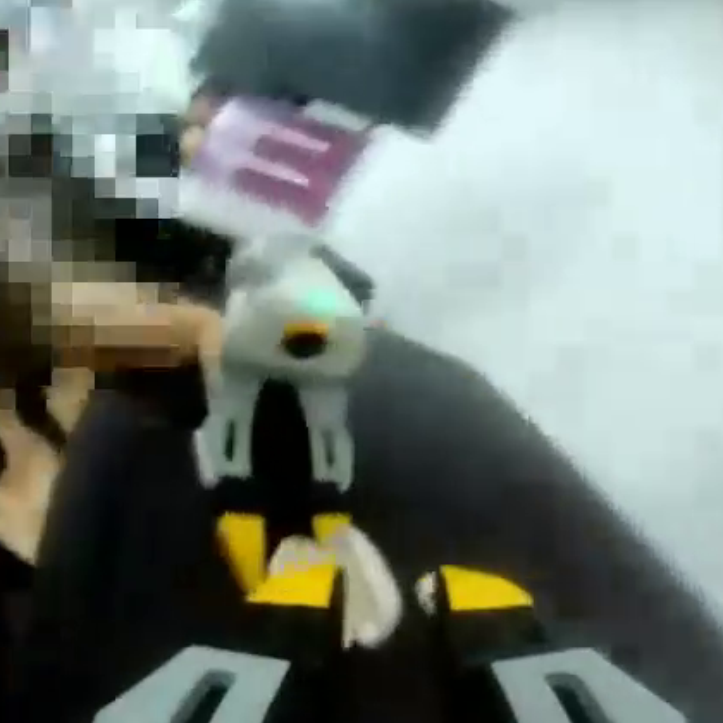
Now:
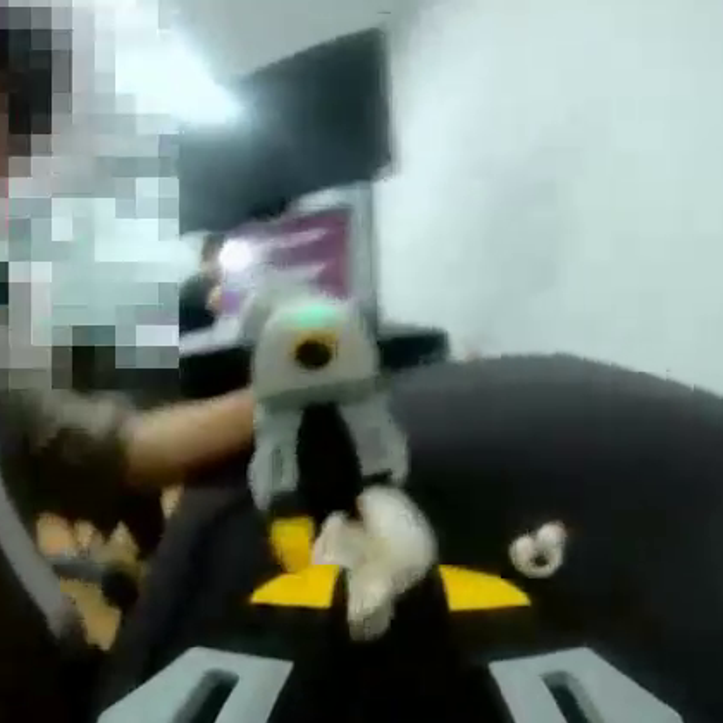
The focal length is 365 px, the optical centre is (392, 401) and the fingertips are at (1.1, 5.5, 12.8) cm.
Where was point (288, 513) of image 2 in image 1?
[237, 505]
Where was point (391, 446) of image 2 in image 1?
[341, 454]
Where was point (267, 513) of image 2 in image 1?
[206, 493]
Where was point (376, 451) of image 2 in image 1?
[327, 456]
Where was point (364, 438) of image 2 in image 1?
[318, 436]
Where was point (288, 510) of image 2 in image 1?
[234, 498]
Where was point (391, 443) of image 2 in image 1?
[342, 450]
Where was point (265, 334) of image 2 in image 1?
[264, 296]
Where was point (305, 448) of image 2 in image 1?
[258, 428]
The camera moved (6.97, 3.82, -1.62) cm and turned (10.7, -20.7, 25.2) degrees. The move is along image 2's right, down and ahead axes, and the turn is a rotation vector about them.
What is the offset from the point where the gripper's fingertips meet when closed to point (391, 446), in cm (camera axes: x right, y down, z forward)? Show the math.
In image 1: (341, 454)
Lens distortion: small
With the camera's turn undone = (341, 454) rotated by (-10.7, 20.7, -25.2) degrees = (517, 516)
Parallax in x = 517 - 391 = 126 px
Pixels from centre = 517 - 392 = 125 px
Depth = (focal length * move right - pixels from centre * move ahead) / parallax = (365 * 6.97 - 125 * (-1.62)) / 126 = (2544.05 - (-202.5)) / 126 = 2746.55 / 126 = 21.8 cm
Right of the camera = (x - centre x) * depth / focal length = (391 - 392) * 21.8 / 365 = -0.1 cm
Down from the camera = (y - centre y) * depth / focal length = (446 - 401) * 21.8 / 365 = 2.7 cm
From the fingertips = (right, down, depth) - fingertips = (-0.1, 2.7, 21.8) - (1.1, 5.5, 12.8) = (-1.2, -2.8, 9.0) cm
Is that point where the fingertips would close? no
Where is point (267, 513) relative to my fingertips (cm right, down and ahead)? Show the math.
In image 1: (206, 493)
Lens distortion: significant, but it mostly cancels in the depth
With the camera's turn undone = (206, 493) rotated by (-10.7, 20.7, -25.2) degrees = (409, 600)
Parallax in x = 409 - 267 = 142 px
Pixels from centre = 409 - 392 = 17 px
Depth = (focal length * move right - pixels from centre * move ahead) / parallax = (365 * 6.97 - 17 * (-1.62)) / 142 = (2544.05 - (-27.54)) / 142 = 2571.59 / 142 = 18.1 cm
Right of the camera ~ -6.7 cm
Down from the camera ~ 6.0 cm
From the fingertips = (right, down, depth) - fingertips = (-6.7, 6.0, 18.1) - (1.1, 5.5, 12.8) = (-7.8, 0.5, 5.3) cm
Is that point where the fingertips would close? no
